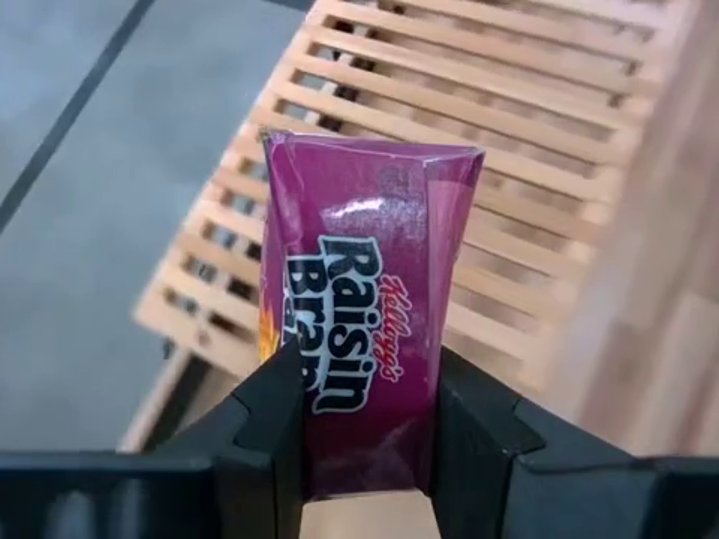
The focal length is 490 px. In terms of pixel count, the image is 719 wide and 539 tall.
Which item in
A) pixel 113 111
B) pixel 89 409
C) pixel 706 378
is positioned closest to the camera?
pixel 706 378

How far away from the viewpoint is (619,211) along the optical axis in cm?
47.6

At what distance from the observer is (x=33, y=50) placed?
175.1cm

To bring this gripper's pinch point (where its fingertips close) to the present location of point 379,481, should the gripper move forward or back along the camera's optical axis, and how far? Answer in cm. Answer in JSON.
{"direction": "back", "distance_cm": 2.4}

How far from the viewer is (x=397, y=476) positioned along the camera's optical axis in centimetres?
8.6

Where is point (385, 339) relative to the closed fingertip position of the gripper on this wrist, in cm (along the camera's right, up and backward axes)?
(0.3, 0.8, 2.7)

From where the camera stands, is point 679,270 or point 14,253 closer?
point 679,270

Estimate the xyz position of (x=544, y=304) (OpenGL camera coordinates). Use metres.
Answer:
(0.107, -0.021, -0.292)

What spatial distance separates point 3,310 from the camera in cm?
143.7

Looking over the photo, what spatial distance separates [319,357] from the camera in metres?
0.08

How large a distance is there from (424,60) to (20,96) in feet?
6.34

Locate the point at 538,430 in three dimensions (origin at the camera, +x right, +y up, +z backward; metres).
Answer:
(0.024, -0.021, -0.066)

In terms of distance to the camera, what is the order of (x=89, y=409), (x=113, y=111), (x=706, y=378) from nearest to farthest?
(x=706, y=378) < (x=89, y=409) < (x=113, y=111)

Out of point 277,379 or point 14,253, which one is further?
point 14,253

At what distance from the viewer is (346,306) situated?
83 millimetres

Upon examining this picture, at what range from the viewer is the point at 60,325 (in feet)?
4.60

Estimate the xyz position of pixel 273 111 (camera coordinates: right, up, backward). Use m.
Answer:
(-0.064, 0.117, -0.356)

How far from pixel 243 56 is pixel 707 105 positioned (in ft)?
4.81

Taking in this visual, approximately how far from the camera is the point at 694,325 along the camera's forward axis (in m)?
0.44

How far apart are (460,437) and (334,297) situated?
3.0 cm

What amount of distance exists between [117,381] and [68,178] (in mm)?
725

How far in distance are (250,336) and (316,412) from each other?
239mm

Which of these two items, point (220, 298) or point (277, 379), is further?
point (220, 298)

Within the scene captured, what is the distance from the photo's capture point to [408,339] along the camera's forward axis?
0.08 meters

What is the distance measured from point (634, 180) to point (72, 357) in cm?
146.5

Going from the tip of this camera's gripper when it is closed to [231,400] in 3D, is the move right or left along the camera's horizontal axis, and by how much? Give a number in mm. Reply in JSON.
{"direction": "left", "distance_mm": 20}

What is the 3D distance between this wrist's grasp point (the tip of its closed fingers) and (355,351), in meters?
0.03
